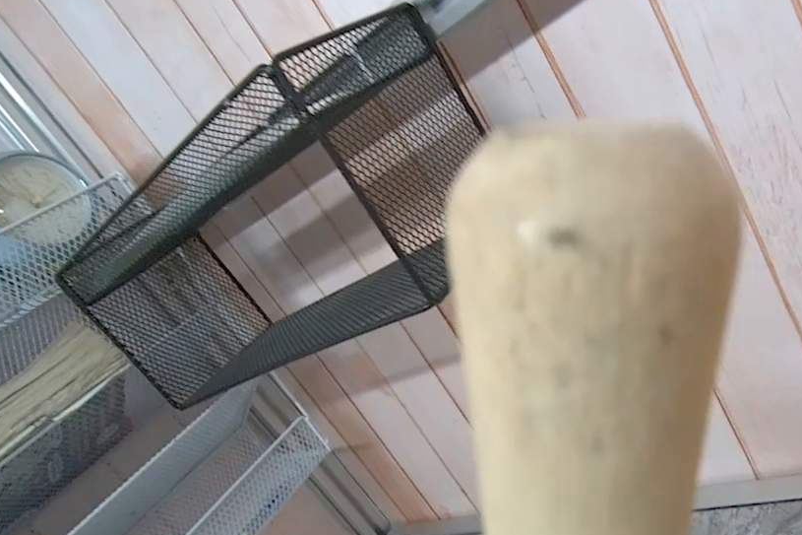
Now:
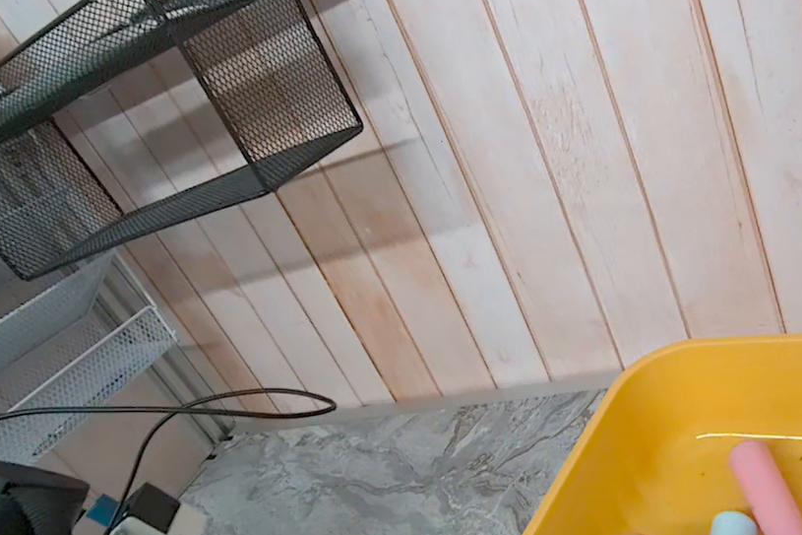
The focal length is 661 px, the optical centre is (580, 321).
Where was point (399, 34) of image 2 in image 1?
[559, 91]
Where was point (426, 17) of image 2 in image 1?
[593, 64]
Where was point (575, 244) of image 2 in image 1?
[787, 315]
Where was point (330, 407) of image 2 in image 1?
hidden
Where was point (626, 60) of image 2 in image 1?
out of view
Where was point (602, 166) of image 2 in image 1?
out of view
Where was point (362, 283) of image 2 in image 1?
hidden
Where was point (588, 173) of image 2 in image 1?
out of view
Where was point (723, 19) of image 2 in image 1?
out of view
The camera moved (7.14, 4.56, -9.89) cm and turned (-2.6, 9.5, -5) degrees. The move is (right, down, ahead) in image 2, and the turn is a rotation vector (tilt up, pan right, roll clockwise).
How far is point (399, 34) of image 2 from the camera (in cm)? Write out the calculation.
In image 1: (559, 91)
Lens distortion: small, but non-square pixels can throw off triangulation
Estimated depth ≈ 53.2 cm
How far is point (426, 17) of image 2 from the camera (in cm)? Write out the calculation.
In image 1: (593, 64)
Lens distortion: small, but non-square pixels can throw off triangulation
Estimated depth ≈ 51.5 cm
